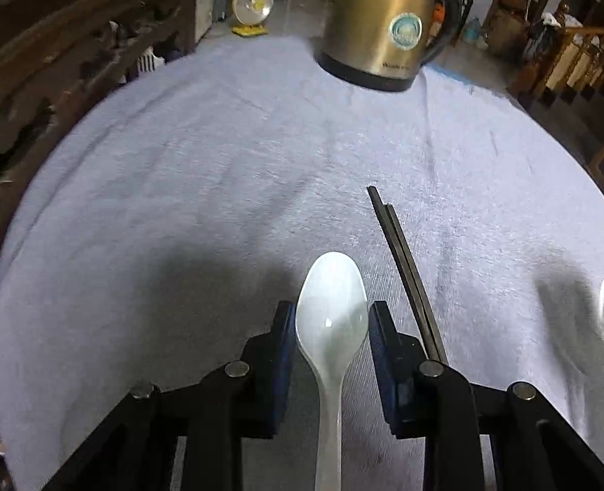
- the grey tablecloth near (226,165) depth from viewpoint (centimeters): 26.5
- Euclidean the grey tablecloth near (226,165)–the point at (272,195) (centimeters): 5.4
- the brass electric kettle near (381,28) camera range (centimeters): 32.7
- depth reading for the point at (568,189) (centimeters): 36.0
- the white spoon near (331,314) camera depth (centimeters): 13.5
